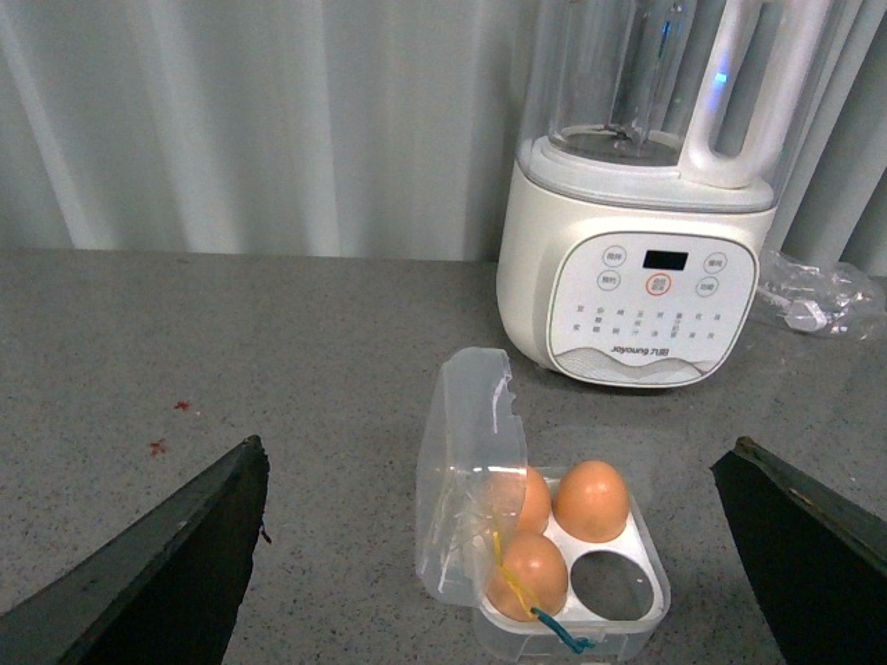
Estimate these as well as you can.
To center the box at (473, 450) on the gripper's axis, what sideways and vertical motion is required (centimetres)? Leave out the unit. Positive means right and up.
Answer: 0.3, -7.5
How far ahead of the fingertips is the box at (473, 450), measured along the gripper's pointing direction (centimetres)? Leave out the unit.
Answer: 8.7
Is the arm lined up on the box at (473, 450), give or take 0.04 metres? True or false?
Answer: false
